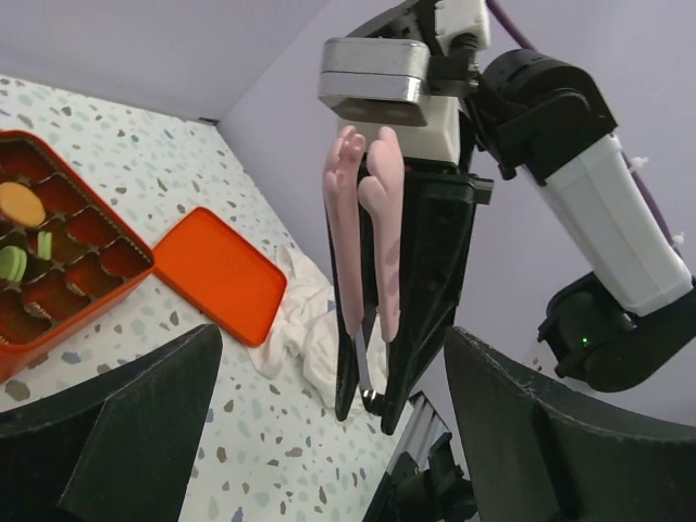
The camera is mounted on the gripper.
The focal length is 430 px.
Which horizontal direction should the tray seen at (x=100, y=261) be moved so that it is in the centre of the image, not off to one side?
a) right
b) left
Answer: a
Horizontally, is the gripper to the left or right of the orange cookie in the frame?
a) left
b) right
Answer: b
Does a forward move of 100mm leave the gripper's fingertips short of the tray seen at (x=100, y=261)?
a) Yes
b) No
Answer: a
